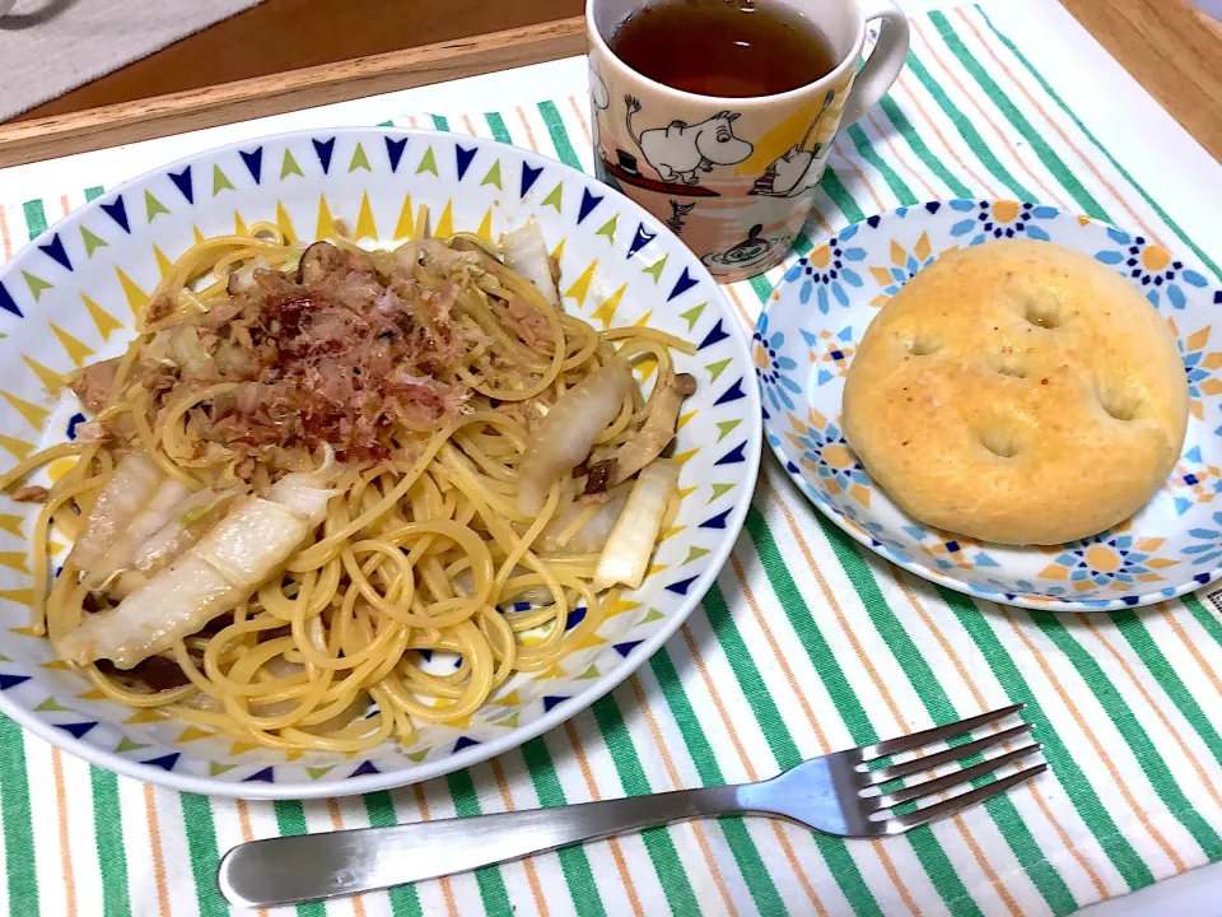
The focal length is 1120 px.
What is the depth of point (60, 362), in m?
0.321
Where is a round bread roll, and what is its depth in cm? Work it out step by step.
Location: (1018, 396)
Opposite edges: (845, 386), (1186, 404)
Size in pixels = √((1186 - 845)² + (404 - 386)²) = 341 px
True size ≈ 9.6 cm
Distance from the camera = focal length × true size / size in pixels = 1120 × 9.6 / 341 = 31.5 cm
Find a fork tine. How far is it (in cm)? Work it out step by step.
Location: (960, 801)
Opposite edges: (886, 831), (1046, 767)
Size in pixels = √((1046 - 886)² + (831 - 767)²) = 172 px
True size ≈ 4.3 cm
Distance from the camera = focal length × true size / size in pixels = 1120 × 4.3 / 172 = 28.0 cm
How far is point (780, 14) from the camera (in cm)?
35.4
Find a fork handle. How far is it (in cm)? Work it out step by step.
Location: (439, 847)
Opposite edges: (218, 881), (737, 797)
Size in pixels = √((737 - 218)² + (881 - 797)²) = 526 px
True size ≈ 12.4 cm
Distance from the camera = focal length × true size / size in pixels = 1120 × 12.4 / 526 = 26.4 cm
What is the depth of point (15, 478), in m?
0.298
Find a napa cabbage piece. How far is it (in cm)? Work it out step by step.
Location: (205, 577)
Opposite edges: (73, 661), (335, 490)
Size in pixels = √((335 - 73)² + (661 - 490)²) = 313 px
True size ≈ 7.6 cm
Distance from the camera = focal length × true size / size in pixels = 1120 × 7.6 / 313 = 27.2 cm
